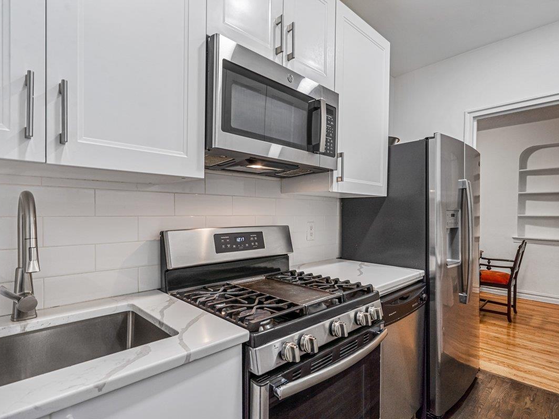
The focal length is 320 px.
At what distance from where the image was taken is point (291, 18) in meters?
1.43

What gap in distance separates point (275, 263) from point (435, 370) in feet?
3.65

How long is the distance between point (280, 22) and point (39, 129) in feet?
3.32

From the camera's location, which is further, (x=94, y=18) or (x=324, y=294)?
(x=324, y=294)

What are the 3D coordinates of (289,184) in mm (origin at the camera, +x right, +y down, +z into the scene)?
(59, -145, 1877)

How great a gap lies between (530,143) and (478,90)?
7.95 feet

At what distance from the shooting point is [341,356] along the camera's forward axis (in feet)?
3.80

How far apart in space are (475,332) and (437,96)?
2.02 m

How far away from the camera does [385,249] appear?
2103mm

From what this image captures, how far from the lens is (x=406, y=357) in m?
1.71

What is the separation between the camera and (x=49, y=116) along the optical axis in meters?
0.81

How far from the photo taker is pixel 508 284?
3504mm

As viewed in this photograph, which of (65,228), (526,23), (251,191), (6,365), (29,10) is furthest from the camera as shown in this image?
(526,23)

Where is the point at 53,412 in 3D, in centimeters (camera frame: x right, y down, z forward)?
(-44, 40, 62)

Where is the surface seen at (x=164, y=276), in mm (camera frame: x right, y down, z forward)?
(-475, 278, 1322)

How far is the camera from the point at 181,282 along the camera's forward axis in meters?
1.36

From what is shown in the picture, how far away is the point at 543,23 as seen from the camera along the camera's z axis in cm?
242

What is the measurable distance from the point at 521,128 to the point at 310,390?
501 cm

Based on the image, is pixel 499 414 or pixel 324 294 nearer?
pixel 324 294

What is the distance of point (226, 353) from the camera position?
896mm

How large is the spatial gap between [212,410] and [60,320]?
574 millimetres

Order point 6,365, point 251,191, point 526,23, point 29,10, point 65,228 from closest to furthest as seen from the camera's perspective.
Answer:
point 29,10, point 6,365, point 65,228, point 251,191, point 526,23

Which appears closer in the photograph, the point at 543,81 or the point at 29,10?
the point at 29,10
